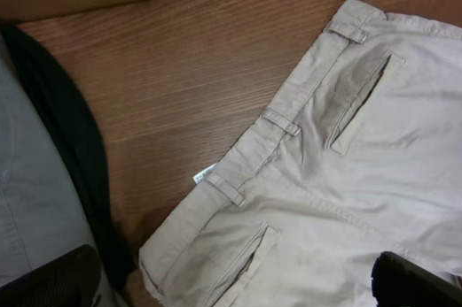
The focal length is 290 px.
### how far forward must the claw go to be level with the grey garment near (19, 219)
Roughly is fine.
About 6 inches.

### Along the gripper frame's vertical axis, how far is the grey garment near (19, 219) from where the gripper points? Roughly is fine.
4 inches down.

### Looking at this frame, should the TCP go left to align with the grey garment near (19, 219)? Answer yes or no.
Yes.

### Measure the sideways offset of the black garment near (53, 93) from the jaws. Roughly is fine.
8 inches left.

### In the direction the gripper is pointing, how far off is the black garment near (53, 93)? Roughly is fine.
About 10 inches.

